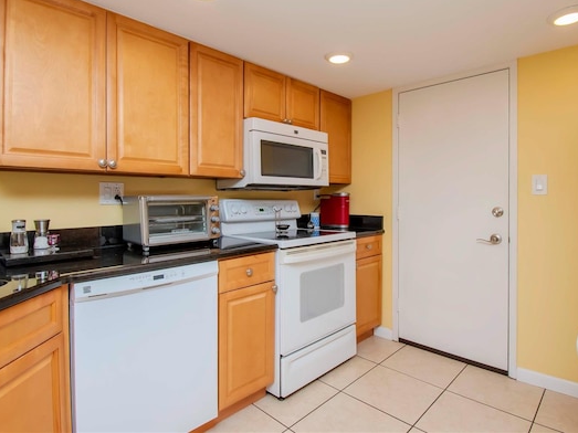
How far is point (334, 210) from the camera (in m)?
2.859
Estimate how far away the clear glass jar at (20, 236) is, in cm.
145.3
